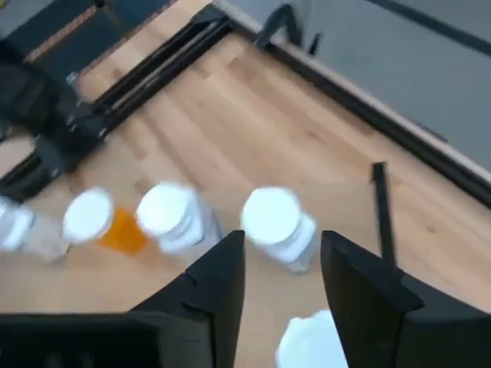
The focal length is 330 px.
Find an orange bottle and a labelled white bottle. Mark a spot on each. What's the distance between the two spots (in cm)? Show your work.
Orange bottle: pixel (99, 223), depth ≈ 26.9 cm
Labelled white bottle: pixel (2, 225), depth ≈ 28.4 cm
Offset across the image ≈ 9.2 cm
Depth offset = 28.4 − 26.9 = 1.5 cm
Straight-line distance = √(offset across the image² + depth offset²) = √(9.2² + 1.5²) = 9.3 cm
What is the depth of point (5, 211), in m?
0.286
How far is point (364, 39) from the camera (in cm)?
161.8
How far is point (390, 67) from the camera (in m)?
1.512
